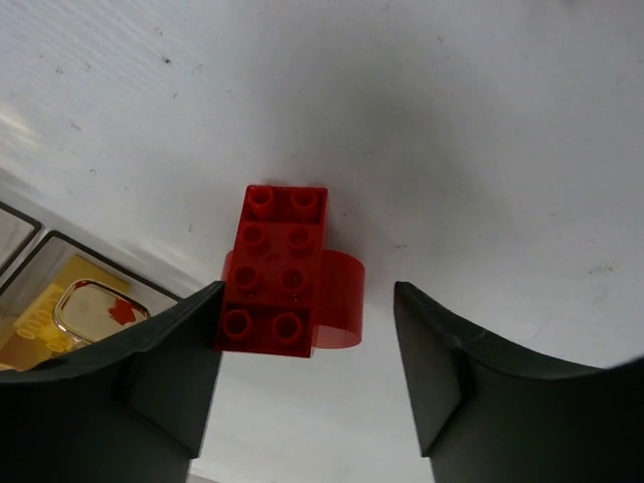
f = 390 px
Prompt: Relative to the camera, is the spot at <473, 82> nearer than the spot at <142, 121>?
[1] Yes [2] No
Response: [1] Yes

Prompt: Compute the depth of the spot at <538, 47> in camera coordinates.
[1] 0.107 m [2] 0.062 m [3] 0.021 m [4] 0.036 m
Response: [1] 0.107 m

Prompt: What's the depth of the spot at <167, 38> in this frame?
[1] 0.210 m [2] 0.116 m
Response: [2] 0.116 m

Prompt: depth of the spot at <315, 104>
[1] 0.126 m [2] 0.257 m [3] 0.088 m [4] 0.180 m
Response: [1] 0.126 m

Prompt: What's the depth to the spot at <177, 158>?
[1] 0.094 m [2] 0.147 m
Response: [2] 0.147 m

Prompt: Determine the distance from the spot at <167, 38> to the spot at <538, 47>.
[1] 0.049 m [2] 0.106 m
Response: [2] 0.106 m

Prompt: i need the depth for the spot at <187, 119>
[1] 0.245 m [2] 0.134 m
Response: [2] 0.134 m

Prompt: What's the 3D distance the spot at <187, 119> to the spot at <473, 82>?
[1] 0.145 m [2] 0.093 m [3] 0.226 m [4] 0.060 m
Response: [2] 0.093 m

